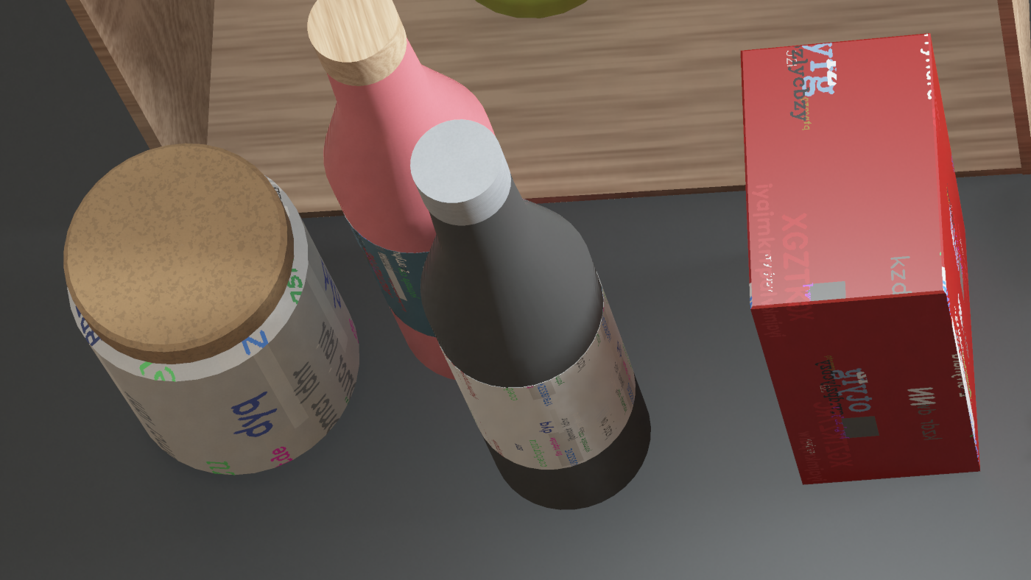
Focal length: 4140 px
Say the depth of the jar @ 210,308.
roughly 146cm

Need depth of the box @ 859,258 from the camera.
roughly 137cm

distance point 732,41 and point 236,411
roughly 25cm

